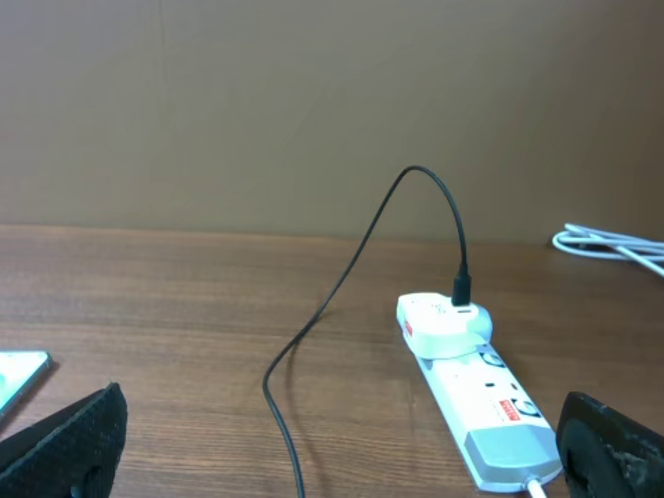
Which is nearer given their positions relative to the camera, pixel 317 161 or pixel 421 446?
pixel 421 446

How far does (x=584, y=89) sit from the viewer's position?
1.828ft

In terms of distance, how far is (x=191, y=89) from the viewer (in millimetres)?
571

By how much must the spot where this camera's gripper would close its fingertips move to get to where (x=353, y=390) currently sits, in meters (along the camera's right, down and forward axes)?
(0.016, 0.081, 0.271)

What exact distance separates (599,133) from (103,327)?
2.083ft

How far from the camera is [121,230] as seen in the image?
25.35 inches

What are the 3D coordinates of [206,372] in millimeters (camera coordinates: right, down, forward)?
(-105, 104, 381)

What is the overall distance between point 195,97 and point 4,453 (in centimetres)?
57.1

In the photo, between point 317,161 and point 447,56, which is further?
point 317,161

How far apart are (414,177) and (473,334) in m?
0.302

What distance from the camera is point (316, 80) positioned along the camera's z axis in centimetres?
56.2

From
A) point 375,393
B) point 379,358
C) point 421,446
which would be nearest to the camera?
point 421,446

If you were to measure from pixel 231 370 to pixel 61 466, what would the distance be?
12.58 inches

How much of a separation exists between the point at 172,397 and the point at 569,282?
46.8cm

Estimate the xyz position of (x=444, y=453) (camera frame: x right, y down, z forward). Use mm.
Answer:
(79, 143, 312)

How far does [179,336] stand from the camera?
1.396 ft

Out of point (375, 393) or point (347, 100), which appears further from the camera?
point (347, 100)

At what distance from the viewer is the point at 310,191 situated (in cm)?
62.7

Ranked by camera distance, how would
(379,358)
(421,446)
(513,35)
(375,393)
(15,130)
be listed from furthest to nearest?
(15,130) > (513,35) > (379,358) > (375,393) > (421,446)

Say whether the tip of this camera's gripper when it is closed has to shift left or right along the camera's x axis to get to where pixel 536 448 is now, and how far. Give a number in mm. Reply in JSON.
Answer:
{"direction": "right", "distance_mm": 130}

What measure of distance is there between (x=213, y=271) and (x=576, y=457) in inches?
19.51

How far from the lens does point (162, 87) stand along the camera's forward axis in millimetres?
571

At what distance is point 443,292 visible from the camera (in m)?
0.516

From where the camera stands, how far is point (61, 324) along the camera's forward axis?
436 mm

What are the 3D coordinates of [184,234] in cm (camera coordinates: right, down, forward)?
(-20.8, -2.1, 64.0)

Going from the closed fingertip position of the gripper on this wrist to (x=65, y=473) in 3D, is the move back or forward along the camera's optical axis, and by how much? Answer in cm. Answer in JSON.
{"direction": "back", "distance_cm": 1.8}

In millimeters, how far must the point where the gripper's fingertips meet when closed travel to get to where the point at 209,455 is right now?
251
